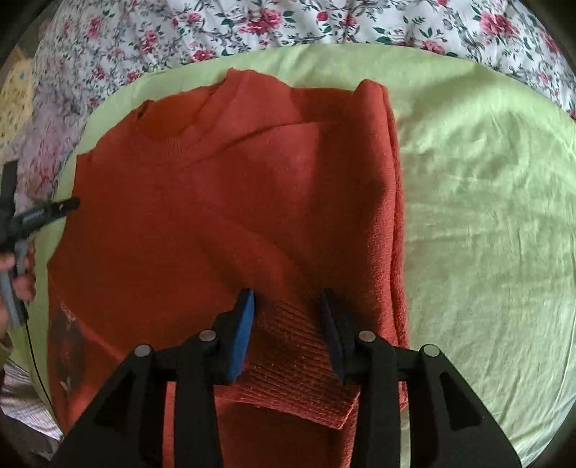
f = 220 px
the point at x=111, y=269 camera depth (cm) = 14.5
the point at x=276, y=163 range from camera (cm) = 14.5
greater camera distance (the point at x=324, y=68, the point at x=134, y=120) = point at x=134, y=120
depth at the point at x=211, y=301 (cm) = 12.5
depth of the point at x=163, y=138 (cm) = 18.6
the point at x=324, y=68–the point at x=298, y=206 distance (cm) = 13.9
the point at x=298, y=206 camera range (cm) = 13.4
